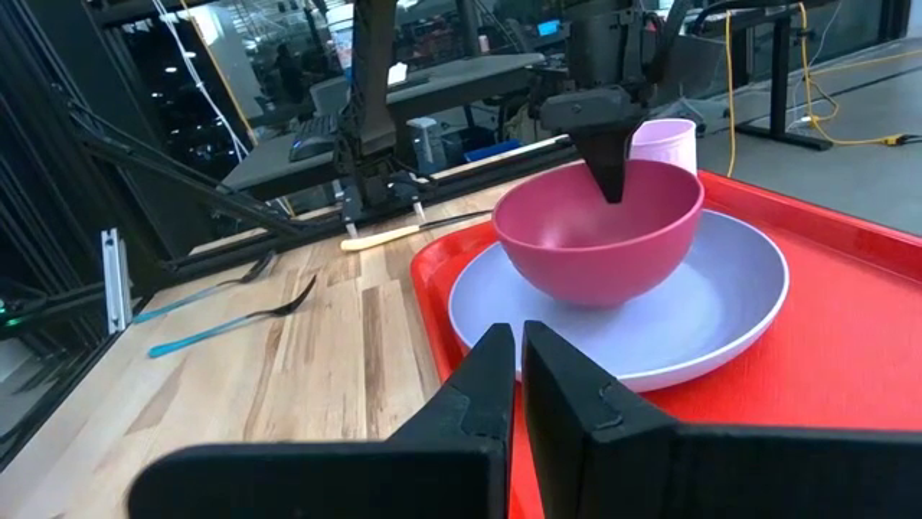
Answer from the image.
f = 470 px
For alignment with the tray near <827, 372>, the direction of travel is right.
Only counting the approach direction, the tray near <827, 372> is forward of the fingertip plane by 5.5 in.
